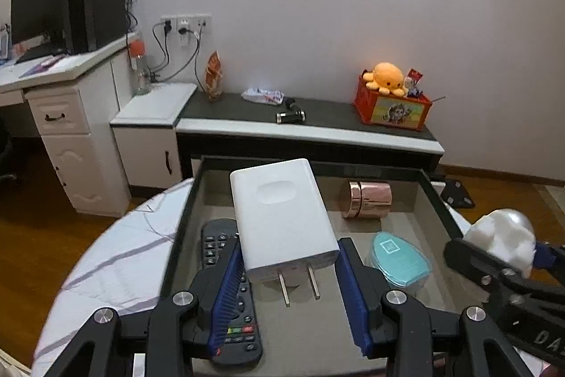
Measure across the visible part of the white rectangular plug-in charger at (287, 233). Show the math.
Real span ≈ 3.9 cm
Endpoints: (240, 243), (330, 224)
Span in pixels = √((330 - 240)² + (243 - 224)²) = 92 px
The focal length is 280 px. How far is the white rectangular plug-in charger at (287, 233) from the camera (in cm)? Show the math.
Distance = focal length × real span / span in pixels = 280 × 3.9 / 92 = 11.9 cm
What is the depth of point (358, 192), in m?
0.304
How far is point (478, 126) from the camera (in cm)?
147.0
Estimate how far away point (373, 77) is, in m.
1.136
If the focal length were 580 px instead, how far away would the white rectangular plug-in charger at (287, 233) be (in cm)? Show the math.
Distance = focal length × real span / span in pixels = 580 × 3.9 / 92 = 24.6 cm
